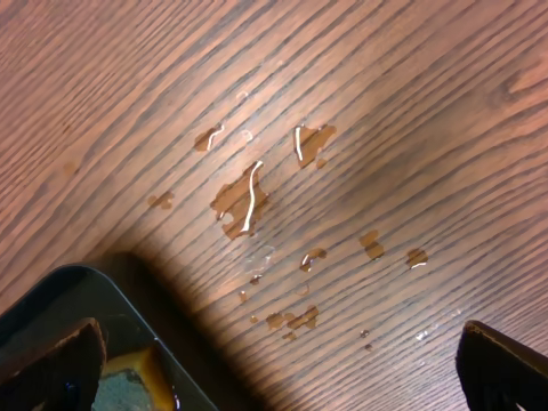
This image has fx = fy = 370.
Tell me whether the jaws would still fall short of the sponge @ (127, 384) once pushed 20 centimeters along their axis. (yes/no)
No
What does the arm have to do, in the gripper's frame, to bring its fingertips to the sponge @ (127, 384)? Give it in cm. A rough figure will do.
It's 9 centimeters left, 11 centimeters down and 8 centimeters forward.
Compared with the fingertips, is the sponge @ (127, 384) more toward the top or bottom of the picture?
The sponge @ (127, 384) is closer to the bottom edge than the fingertips.
